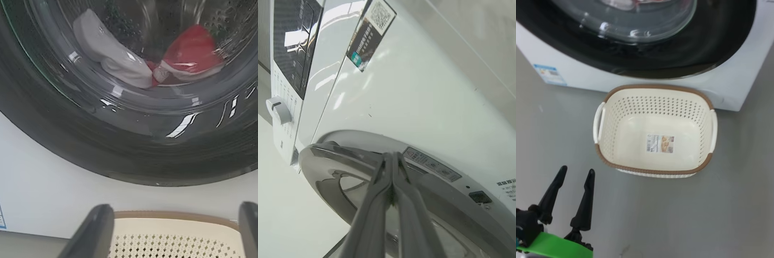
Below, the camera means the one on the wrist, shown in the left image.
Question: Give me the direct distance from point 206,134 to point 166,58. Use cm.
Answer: ~11.5 cm.

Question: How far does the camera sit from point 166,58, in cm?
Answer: ~44.0 cm.

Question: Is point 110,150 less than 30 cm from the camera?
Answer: No.

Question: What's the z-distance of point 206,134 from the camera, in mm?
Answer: ~409 mm.

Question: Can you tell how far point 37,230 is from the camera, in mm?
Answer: ~564 mm.

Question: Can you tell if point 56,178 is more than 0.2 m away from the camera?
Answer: Yes.

